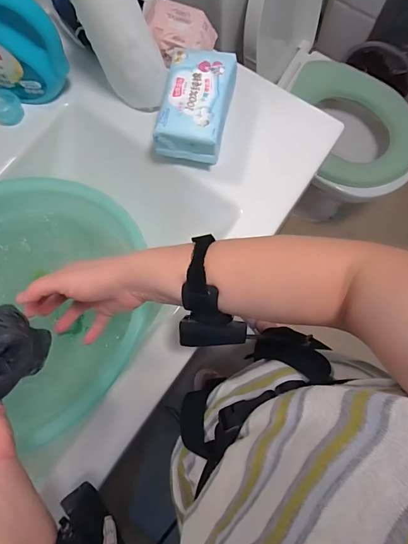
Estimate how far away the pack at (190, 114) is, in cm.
48.4
